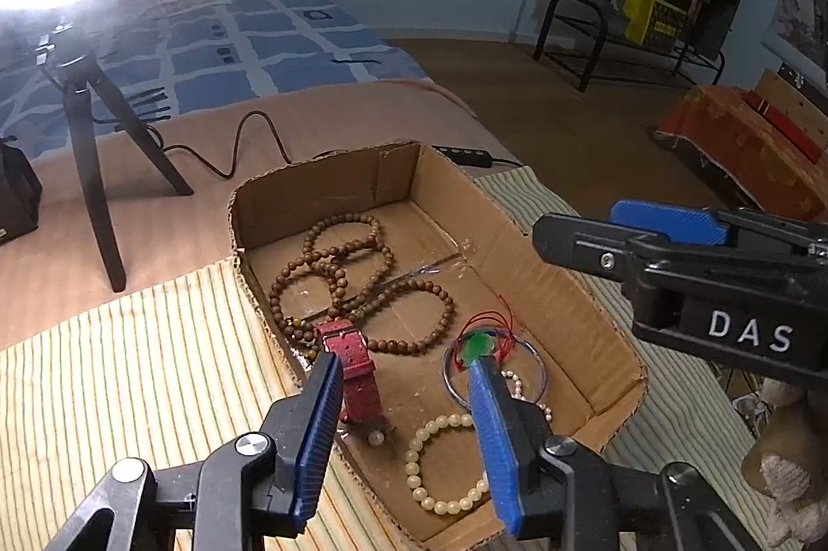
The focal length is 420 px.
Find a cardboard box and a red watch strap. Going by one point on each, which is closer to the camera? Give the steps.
Cardboard box: at (441, 227), depth ~ 35.3 cm
Red watch strap: at (361, 405), depth ~ 20.3 cm
Comparison: 20.3 < 35.3
Answer: red watch strap
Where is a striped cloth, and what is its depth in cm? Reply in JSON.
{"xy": [62, 426], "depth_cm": 19.3}
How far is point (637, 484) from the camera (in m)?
0.067
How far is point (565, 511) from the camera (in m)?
0.061
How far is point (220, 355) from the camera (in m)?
0.254
